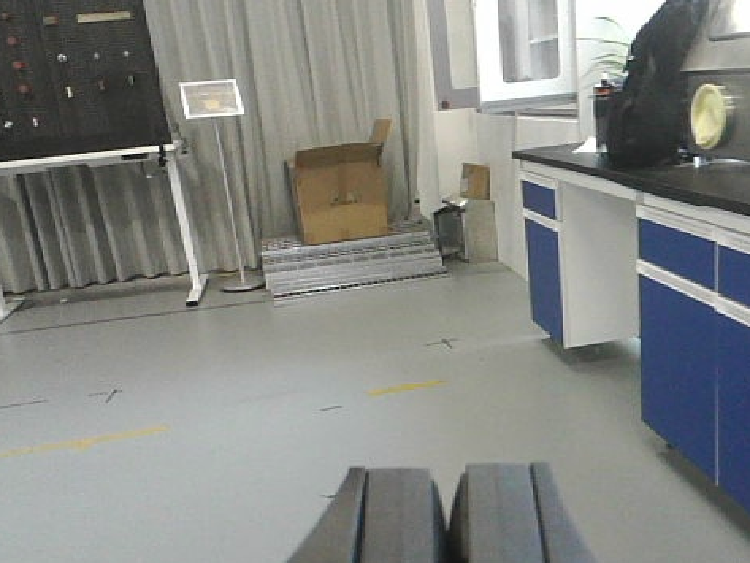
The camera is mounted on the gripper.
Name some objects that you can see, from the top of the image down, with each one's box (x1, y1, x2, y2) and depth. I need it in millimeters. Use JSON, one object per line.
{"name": "dark bottle", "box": [593, 75, 615, 151], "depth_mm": 2404}
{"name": "cardboard box", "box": [287, 119, 392, 244], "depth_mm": 4345}
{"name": "blue and white cabinet", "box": [520, 163, 637, 347], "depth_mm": 2665}
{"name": "metal platform", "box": [262, 228, 446, 304], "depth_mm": 4182}

